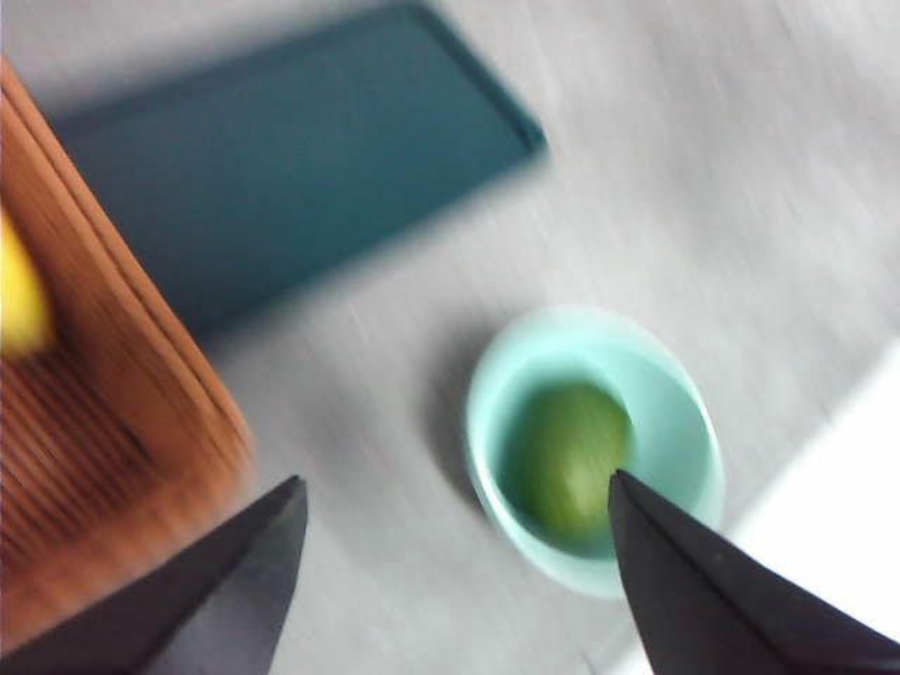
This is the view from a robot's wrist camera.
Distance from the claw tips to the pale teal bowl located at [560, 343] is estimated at 20.3 centimeters.
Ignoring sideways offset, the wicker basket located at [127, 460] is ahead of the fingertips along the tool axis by 13.3 centimeters.
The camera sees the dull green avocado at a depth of 28.5 centimeters.
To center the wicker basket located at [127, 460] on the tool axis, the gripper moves 14.3 centimeters left and 7.4 centimeters down.
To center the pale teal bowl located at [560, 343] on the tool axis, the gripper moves 4.9 centimeters right and 4.3 centimeters down.
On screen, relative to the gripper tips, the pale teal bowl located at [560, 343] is higher.
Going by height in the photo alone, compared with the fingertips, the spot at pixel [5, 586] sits lower.
